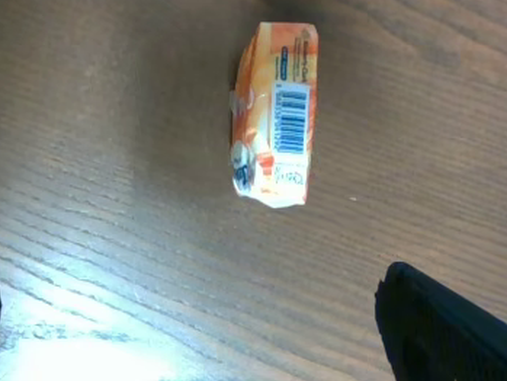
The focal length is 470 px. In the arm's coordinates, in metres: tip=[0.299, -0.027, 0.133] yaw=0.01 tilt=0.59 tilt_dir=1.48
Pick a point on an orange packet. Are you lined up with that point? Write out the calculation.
Orange packet: pixel (273, 98)
Where the gripper would land: (162, 223)
Offset right in the picture ≈ 0.044 m
Offset up in the picture ≈ 0.056 m
Picture right, in the arm's axes = (cos(yaw), sin(yaw)) = (cos(0.01), sin(0.01)) = (1.000, 0.010)
Picture up, in the arm's axes = (-sin(yaw), cos(yaw)) = (-0.010, 1.000)
Move = offset right × picture right + offset up × picture up = 0.044 × (1.000, 0.010) + 0.056 × (-0.010, 1.000) = (0.043, 0.056) m
Goal = tip + move = (0.299, -0.027) + (0.043, 0.056) = (0.342, 0.029) m
Distance to move = √(0.043² + 0.056²) = 0.071 m
Lined up (within 0.02 m)? 0.071 ≥ 0.02, so no
